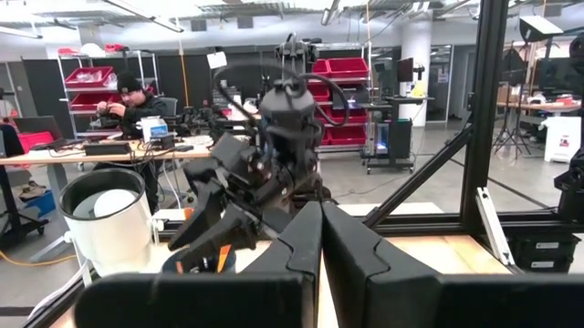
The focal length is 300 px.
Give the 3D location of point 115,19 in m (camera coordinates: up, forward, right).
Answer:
(2.200, 4.364, -2.675)

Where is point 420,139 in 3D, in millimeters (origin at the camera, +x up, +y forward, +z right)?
(407, 4472, 1910)

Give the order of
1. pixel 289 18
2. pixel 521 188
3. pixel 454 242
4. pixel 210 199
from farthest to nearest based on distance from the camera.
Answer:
pixel 289 18 → pixel 521 188 → pixel 454 242 → pixel 210 199

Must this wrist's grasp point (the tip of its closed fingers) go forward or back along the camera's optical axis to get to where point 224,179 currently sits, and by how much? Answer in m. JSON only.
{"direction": "forward", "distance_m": 0.228}

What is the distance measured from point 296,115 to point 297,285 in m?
0.30

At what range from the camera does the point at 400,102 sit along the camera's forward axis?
3767 millimetres

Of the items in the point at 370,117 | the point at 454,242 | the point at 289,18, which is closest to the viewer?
the point at 454,242

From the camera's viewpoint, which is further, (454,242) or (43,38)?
(43,38)

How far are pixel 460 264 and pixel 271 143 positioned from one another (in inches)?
16.56

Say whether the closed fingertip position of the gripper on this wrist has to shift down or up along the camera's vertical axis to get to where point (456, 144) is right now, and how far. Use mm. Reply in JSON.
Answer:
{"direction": "up", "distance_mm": 63}

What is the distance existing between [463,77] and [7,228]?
5747 mm

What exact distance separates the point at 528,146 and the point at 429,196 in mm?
2100

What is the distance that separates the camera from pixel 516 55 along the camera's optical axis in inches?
141.00

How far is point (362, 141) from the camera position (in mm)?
4426

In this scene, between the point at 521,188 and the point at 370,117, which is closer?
the point at 521,188

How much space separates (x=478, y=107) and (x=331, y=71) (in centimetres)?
382.6

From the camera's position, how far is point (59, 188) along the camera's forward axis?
7.795 feet

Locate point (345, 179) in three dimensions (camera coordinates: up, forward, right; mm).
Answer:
(-166, 3679, 633)

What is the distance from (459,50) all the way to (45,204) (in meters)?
5.63

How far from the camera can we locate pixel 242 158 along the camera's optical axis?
1.013 feet

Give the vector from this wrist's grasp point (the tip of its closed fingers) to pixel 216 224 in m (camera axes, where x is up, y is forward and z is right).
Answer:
(-0.042, 0.202, -0.092)

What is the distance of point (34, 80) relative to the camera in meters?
4.18

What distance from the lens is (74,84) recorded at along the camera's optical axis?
4.12 metres

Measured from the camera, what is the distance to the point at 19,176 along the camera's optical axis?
2.38 meters

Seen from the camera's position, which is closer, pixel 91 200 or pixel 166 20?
pixel 91 200

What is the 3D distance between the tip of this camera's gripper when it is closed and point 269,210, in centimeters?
20.3

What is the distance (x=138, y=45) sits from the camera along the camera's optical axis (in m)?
4.43
